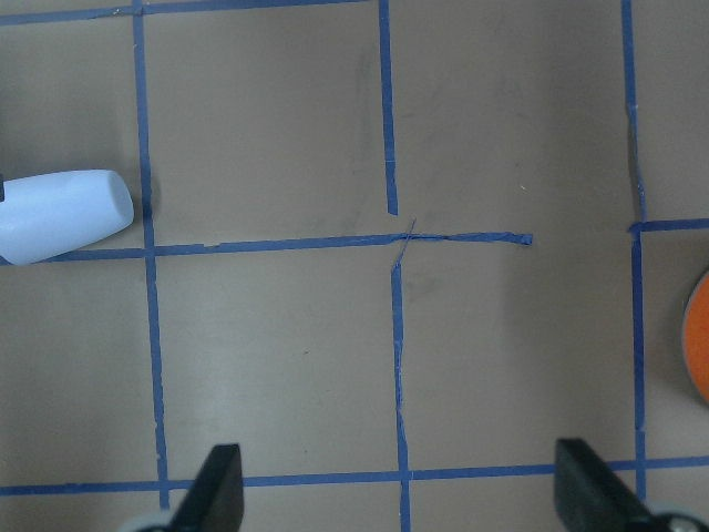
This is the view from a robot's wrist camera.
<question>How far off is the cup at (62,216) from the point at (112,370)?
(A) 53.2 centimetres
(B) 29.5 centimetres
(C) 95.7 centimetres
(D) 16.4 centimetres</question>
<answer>D</answer>
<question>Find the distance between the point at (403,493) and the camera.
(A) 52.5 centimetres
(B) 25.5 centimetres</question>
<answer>A</answer>
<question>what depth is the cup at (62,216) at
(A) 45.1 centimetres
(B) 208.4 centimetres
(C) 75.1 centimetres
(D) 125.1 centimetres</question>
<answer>A</answer>
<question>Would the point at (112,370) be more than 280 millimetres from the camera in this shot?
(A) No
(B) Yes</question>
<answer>B</answer>
